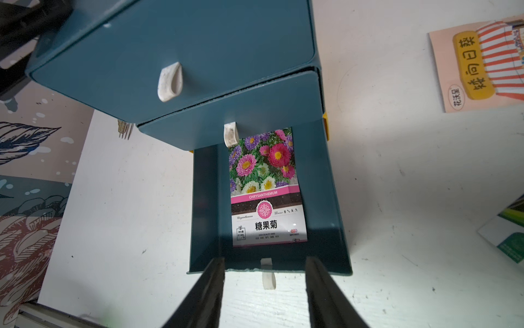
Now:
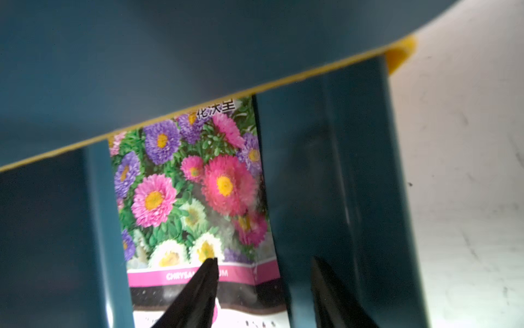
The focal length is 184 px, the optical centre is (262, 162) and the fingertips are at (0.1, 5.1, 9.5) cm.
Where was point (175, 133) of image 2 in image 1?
[258, 137]
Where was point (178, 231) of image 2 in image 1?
[256, 177]
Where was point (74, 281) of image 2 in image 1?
[207, 204]
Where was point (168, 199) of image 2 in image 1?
[252, 163]
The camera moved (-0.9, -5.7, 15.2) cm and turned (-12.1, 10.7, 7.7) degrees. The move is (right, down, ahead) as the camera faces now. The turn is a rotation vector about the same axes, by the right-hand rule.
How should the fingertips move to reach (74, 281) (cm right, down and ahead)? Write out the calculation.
Same point in image 1: (207, 204)
Lens distortion: small
Without the rotation = (207, 204) rotated by (12.1, -10.7, -7.7) degrees = (173, 176)
Disparity in y = 176 − 281 = -105 px
Pixels from centre = 176 − 162 = 14 px
Depth = (focal length × move down − pixels from centre × move ahead) / disparity = (184 × (-5.7) − 14 × 15.2) / (-105) = (-1048.8 − 212.8) / (-105) = -1261.6 / (-105) = 12.0 cm
Right of the camera ≈ -12.3 cm
Down from the camera ≈ 7.3 cm
Offset = (right, down, depth) − fingertips = (-12.3, 7.3, 12.0) − (0.1, 5.1, 9.5) = (-12.4, 2.2, 2.5) cm
Between the fingers? no
